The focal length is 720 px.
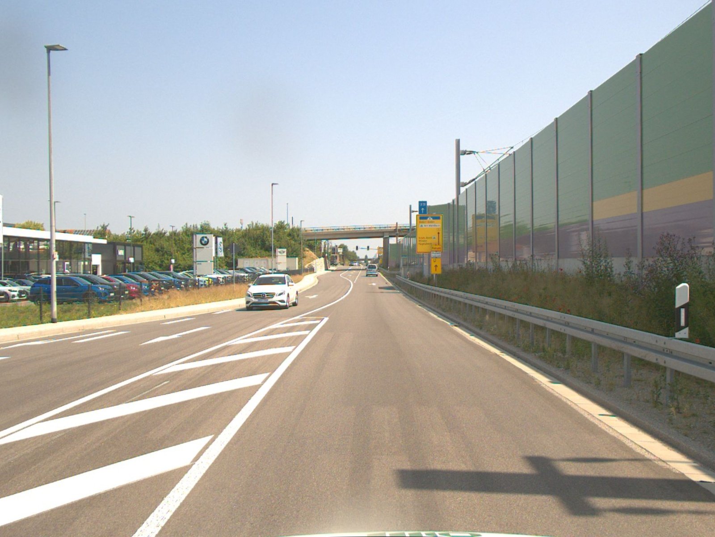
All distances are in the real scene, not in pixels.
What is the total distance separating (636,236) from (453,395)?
405 inches

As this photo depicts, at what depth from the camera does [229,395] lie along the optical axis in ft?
28.1

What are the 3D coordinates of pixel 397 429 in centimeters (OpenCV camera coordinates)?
(38, 145, 683)

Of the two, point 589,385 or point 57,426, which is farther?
point 589,385

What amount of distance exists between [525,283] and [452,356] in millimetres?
11497

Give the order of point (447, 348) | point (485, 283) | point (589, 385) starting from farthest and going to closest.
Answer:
point (485, 283) → point (447, 348) → point (589, 385)

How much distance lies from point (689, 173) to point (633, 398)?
25.9ft

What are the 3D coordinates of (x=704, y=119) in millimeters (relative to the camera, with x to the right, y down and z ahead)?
(6685, -2736, 13662)

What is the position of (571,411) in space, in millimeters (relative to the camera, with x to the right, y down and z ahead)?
(2314, 1468, 7727)

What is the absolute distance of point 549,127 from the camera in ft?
82.4

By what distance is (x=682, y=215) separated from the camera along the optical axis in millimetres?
14625

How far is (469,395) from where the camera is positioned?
345 inches

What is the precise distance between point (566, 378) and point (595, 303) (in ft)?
19.1

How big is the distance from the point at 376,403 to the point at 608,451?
9.39 feet

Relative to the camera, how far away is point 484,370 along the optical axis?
1086 centimetres

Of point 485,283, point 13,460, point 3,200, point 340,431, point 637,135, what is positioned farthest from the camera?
point 3,200

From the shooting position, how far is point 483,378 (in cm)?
1008

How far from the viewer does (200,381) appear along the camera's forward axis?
32.4 feet

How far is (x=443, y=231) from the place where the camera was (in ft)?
187

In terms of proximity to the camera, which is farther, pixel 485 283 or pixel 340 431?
pixel 485 283

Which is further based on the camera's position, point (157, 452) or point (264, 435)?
point (264, 435)

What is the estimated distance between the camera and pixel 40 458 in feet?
19.7

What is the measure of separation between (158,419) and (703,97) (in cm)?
1166
